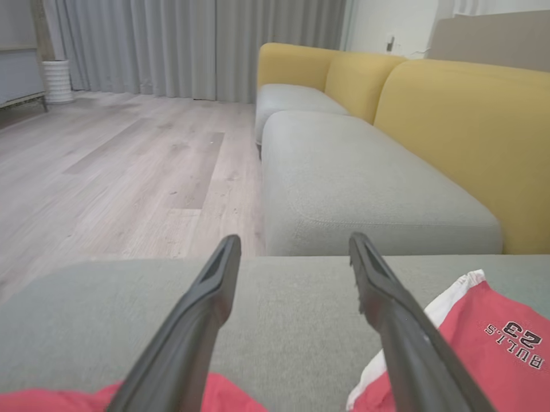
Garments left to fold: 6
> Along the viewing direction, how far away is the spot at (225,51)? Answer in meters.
~3.29 metres
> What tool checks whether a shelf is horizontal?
A spirit level
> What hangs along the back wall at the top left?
It is a long grey curtain.
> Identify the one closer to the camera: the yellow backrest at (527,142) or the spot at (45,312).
the spot at (45,312)
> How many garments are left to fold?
6 garments
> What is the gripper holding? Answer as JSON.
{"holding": null}
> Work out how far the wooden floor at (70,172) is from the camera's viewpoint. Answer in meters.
~1.45 metres
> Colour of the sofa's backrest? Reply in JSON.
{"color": "yellow"}
